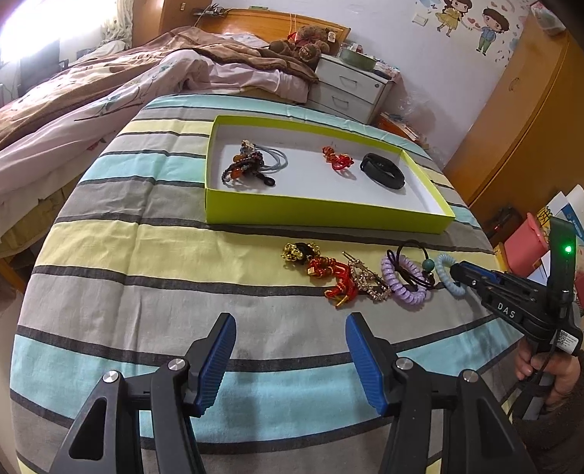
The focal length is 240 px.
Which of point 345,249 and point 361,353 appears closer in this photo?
point 361,353

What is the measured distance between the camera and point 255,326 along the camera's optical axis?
140 mm

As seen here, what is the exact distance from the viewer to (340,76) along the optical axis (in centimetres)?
106.4

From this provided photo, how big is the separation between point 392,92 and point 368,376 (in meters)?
1.74

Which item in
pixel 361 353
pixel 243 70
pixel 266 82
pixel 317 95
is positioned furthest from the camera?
pixel 317 95

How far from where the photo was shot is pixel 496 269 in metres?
0.27

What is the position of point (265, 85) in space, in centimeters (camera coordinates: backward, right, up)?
(-89.4, -11.6, 67.2)

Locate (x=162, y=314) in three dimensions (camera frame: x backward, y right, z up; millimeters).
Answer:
(-126, -81, -47)

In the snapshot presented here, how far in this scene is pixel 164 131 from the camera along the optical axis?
253 millimetres

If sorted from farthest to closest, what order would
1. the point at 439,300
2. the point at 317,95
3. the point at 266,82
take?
the point at 317,95, the point at 266,82, the point at 439,300

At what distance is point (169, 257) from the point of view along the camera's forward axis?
0.15 meters

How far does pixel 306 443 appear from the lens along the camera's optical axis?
96 mm

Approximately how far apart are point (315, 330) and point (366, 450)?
9.1cm

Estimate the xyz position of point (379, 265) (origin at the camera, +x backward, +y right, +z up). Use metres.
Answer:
(-0.203, 0.078, -0.025)

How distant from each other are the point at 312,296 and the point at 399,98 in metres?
1.66

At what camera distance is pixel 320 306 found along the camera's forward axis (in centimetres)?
16.1

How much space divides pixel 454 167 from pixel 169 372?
5.451 ft

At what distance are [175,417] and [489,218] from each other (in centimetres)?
119.7

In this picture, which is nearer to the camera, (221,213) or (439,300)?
(221,213)

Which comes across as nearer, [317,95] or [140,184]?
[140,184]

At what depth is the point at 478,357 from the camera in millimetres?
160

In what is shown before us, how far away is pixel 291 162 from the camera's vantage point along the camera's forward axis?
10.45 inches

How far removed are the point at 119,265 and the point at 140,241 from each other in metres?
0.03
